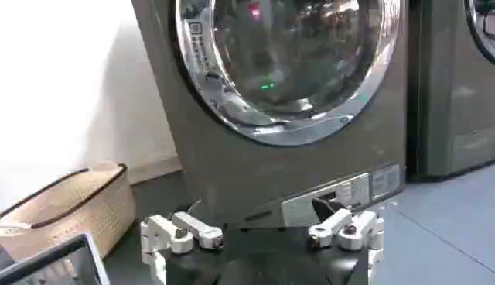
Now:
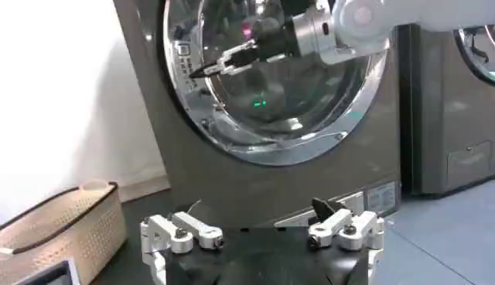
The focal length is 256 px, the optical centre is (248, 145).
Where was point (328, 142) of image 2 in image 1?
[334, 125]
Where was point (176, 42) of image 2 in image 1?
[188, 21]
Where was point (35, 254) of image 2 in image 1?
[52, 229]
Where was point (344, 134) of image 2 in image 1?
[350, 117]
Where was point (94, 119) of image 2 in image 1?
[101, 103]
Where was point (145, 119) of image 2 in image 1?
[151, 103]
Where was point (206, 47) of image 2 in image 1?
[215, 28]
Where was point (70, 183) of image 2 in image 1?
[80, 164]
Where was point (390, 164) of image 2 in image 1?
[395, 147]
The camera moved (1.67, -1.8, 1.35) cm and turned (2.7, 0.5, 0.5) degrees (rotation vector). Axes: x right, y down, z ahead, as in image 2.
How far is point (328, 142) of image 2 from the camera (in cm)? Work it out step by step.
Same point in image 1: (334, 125)
Lens distortion: small
With the camera's turn undone = (334, 125) rotated by (-2.7, -0.5, -0.5) degrees = (331, 136)
Parallax in y = 136 - 142 = -6 px, too small to triangulate
Depth by eye ≈ 64.7 cm
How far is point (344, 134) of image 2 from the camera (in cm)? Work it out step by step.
Same point in image 1: (350, 117)
Lens distortion: small
With the camera's turn undone = (350, 117) rotated by (-2.7, -0.5, -0.5) degrees = (347, 128)
Parallax in y = 128 - 134 = -6 px, too small to triangulate
Depth by eye ≈ 65.6 cm
